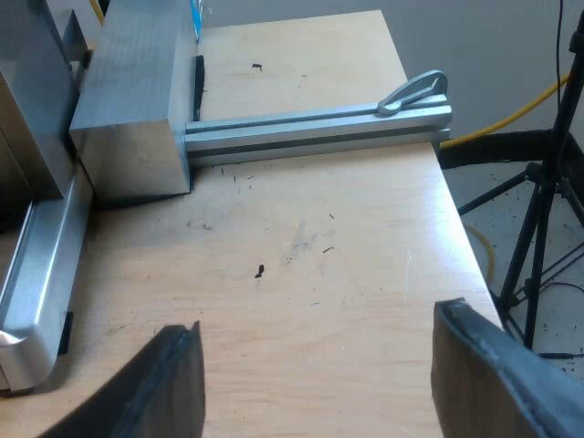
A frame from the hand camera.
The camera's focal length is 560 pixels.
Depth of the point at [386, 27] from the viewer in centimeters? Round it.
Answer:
Estimated at 68 centimetres.
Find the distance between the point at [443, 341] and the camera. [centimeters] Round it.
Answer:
11 centimetres from the camera.
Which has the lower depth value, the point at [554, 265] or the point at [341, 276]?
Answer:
The point at [341, 276] is closest.
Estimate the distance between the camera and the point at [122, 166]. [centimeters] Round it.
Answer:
I'd say 46 centimetres.
